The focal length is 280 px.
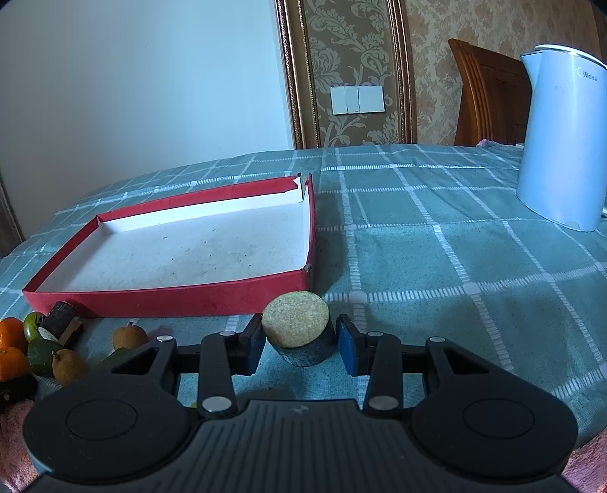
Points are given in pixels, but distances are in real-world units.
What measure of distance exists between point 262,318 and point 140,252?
0.23 meters

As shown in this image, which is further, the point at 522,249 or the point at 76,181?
the point at 76,181

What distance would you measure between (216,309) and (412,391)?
0.449ft

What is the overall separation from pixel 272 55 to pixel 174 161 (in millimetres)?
467

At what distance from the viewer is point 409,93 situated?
0.78m

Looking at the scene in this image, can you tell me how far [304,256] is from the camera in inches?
9.68

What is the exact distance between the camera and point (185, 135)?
801 mm

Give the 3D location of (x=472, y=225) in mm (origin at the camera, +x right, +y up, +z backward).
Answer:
(182, 29, -261)

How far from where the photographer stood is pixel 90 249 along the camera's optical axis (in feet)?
1.04

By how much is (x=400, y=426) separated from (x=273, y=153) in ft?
2.03

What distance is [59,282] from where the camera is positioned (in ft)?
0.82

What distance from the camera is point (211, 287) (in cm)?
17.4

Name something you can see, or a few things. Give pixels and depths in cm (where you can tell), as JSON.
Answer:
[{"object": "green checked cloth", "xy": [436, 246], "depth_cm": 24.0}, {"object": "white electric kettle", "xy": [561, 151]}]

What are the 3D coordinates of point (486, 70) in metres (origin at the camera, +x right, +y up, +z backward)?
(0.691, 0.677, -0.721)

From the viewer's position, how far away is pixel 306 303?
13.1cm

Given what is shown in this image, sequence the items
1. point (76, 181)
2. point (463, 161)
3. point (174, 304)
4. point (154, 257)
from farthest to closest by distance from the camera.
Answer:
point (76, 181) > point (463, 161) > point (154, 257) > point (174, 304)

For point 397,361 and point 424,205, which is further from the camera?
point 424,205

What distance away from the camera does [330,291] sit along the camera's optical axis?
206 millimetres
